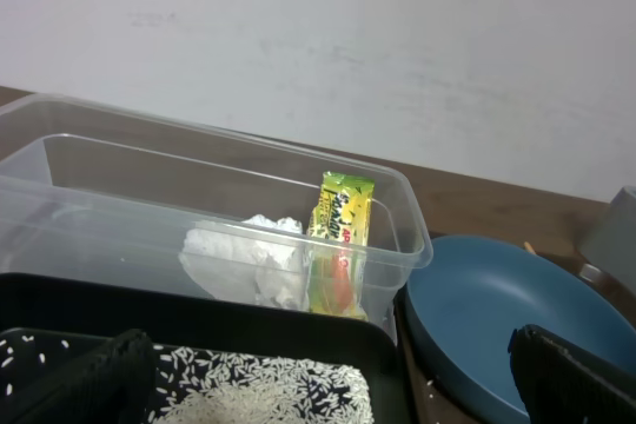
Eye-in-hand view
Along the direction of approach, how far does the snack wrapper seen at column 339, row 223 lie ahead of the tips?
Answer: 21.5 cm.
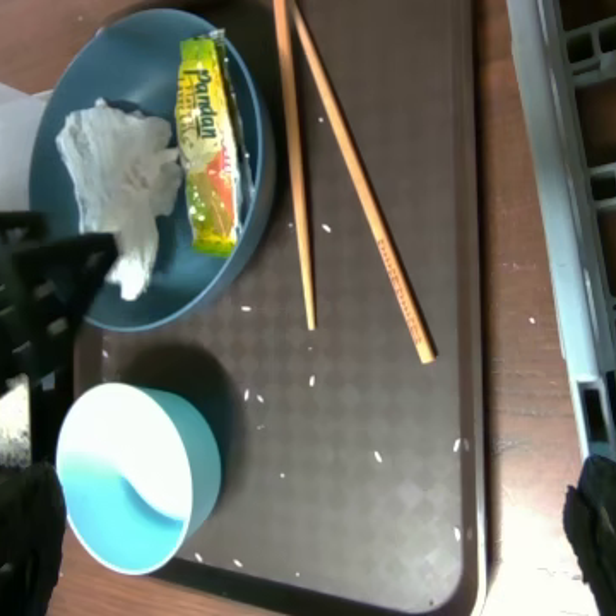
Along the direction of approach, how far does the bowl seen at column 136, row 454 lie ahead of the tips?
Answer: 24.6 cm.
